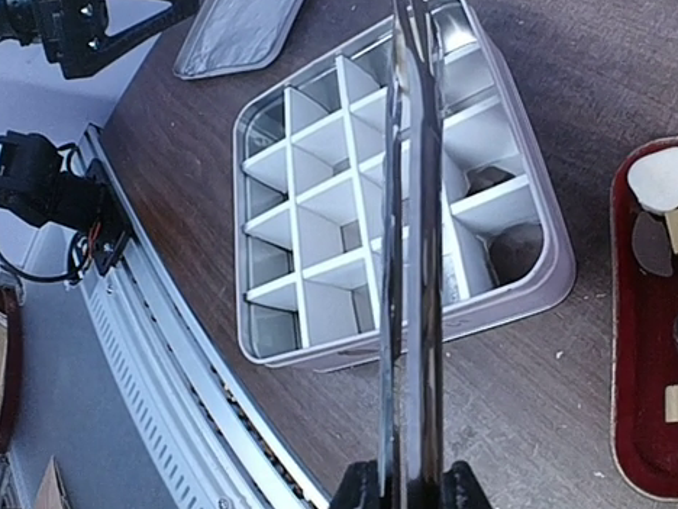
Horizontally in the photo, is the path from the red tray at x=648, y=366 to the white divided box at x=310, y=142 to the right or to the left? left
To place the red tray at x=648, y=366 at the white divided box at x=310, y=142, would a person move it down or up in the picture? up
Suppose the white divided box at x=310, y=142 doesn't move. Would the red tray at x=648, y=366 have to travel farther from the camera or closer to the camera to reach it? farther
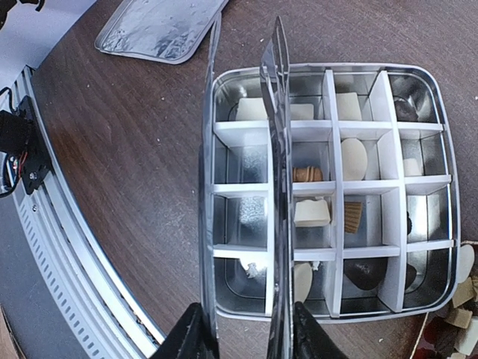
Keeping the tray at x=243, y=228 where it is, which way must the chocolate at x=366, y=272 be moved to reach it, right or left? left
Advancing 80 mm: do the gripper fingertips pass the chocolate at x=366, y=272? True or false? true
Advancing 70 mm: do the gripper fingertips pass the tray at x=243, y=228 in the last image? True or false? false
